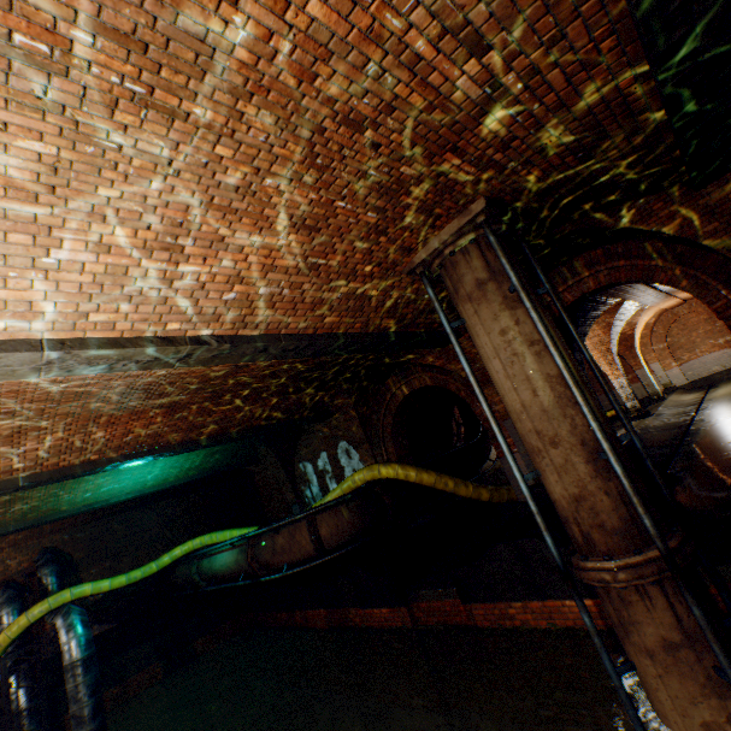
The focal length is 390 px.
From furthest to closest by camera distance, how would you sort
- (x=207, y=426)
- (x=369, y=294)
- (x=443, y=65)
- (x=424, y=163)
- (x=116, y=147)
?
(x=207, y=426), (x=369, y=294), (x=424, y=163), (x=443, y=65), (x=116, y=147)

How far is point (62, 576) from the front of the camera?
42.6ft

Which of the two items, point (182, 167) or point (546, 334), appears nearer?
point (182, 167)

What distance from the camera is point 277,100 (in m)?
2.60

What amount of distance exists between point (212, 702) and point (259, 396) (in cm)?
1181

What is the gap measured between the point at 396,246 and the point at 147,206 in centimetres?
287

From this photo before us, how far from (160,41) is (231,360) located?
3584 mm

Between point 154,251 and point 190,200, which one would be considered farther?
point 154,251

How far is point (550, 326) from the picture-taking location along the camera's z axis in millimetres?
4788

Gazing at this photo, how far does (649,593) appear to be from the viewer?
396 centimetres

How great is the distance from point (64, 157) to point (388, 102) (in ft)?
7.32

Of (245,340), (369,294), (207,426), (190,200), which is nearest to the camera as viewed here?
(190,200)

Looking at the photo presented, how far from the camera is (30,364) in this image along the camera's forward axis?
3.54 meters

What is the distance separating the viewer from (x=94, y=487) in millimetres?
10579

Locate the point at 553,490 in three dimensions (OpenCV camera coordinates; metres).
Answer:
(2.23, 1.49, 4.59)

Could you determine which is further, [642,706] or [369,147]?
[642,706]

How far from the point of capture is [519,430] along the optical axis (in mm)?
4857

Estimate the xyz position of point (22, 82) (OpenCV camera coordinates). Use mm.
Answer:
(-1809, -1491, 2019)

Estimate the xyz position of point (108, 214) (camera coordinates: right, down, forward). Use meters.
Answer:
(-1.94, -1.14, 2.90)

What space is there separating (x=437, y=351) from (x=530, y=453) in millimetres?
4621

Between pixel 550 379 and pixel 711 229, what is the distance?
427cm

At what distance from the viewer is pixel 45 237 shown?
282 centimetres

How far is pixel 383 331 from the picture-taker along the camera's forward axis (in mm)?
6808
